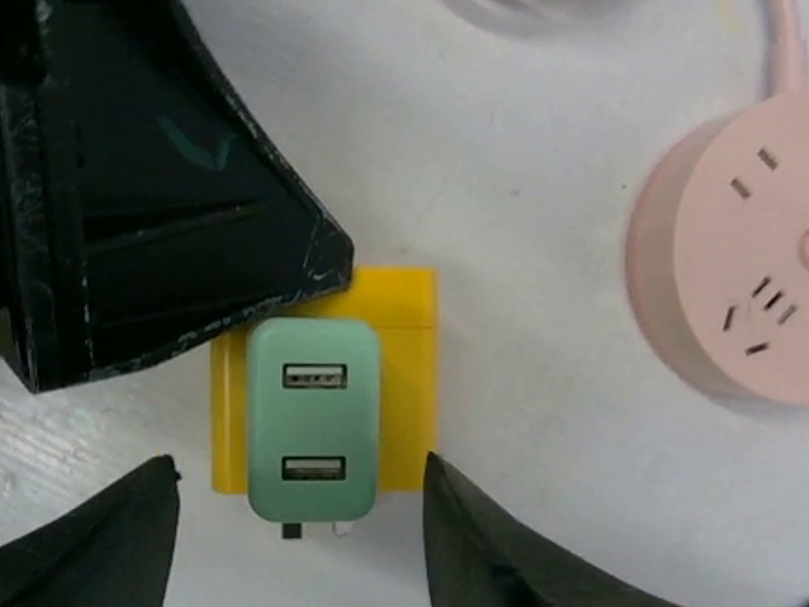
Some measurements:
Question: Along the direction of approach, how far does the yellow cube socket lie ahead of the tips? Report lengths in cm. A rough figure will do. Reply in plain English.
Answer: 5 cm or so.

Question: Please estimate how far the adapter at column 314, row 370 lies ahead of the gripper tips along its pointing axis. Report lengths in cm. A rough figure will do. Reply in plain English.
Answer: The adapter at column 314, row 370: 1 cm.

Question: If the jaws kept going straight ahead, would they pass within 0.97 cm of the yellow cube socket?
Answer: Nope

